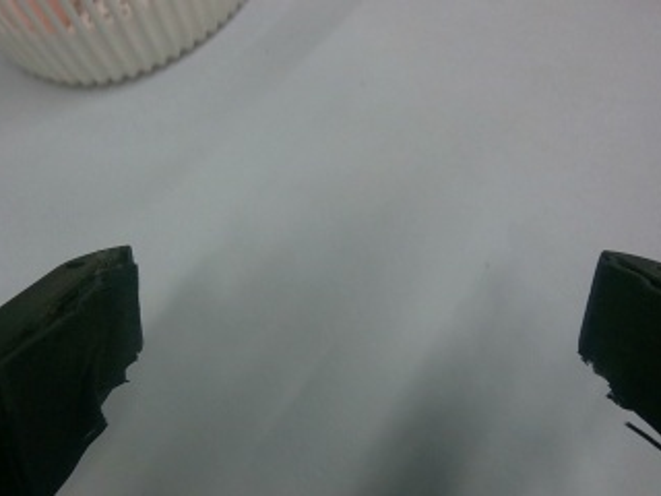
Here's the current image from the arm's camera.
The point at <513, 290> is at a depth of 14.8 centimeters.
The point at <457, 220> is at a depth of 16.1 centimeters.
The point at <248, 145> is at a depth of 18.4 centimeters.
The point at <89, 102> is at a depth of 20.3 centimeters.
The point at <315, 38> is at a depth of 21.0 centimeters.
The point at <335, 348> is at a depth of 14.4 centimeters.
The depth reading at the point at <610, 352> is 7.4 centimeters.
